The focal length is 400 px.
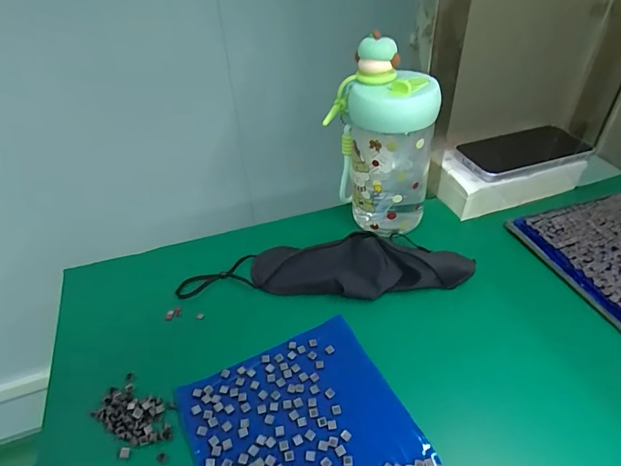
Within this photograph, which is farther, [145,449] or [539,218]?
[539,218]

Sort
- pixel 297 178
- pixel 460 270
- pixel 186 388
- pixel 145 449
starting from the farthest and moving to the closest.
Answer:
1. pixel 297 178
2. pixel 460 270
3. pixel 186 388
4. pixel 145 449

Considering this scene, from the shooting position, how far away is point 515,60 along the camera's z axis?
18.14 inches

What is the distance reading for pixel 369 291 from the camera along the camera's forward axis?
0.387m

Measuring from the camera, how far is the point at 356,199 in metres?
0.445

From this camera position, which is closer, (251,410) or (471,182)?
(251,410)

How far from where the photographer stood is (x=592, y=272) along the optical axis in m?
0.387

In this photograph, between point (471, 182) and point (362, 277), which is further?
point (471, 182)

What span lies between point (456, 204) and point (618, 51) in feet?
0.859

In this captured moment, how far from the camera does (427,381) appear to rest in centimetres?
38.1

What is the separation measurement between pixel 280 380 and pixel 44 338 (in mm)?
502

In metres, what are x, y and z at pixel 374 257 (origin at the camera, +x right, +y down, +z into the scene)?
(0.064, 0.024, 0.399)

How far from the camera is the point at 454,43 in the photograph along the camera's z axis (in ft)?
1.277

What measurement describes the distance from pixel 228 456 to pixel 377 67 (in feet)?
1.126

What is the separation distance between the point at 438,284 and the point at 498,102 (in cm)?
25.6

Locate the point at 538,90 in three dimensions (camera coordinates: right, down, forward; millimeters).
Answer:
(285, -179, 505)

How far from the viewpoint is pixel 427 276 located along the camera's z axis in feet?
1.250

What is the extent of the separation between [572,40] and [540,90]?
0.061m

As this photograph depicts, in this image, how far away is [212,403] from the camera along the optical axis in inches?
12.42

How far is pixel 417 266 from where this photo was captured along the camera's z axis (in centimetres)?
38.7

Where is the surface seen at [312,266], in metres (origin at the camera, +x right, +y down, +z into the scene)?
(0.002, 0.032, 0.393)

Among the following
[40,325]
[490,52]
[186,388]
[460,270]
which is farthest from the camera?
[40,325]

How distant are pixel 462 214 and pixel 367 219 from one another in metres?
0.114
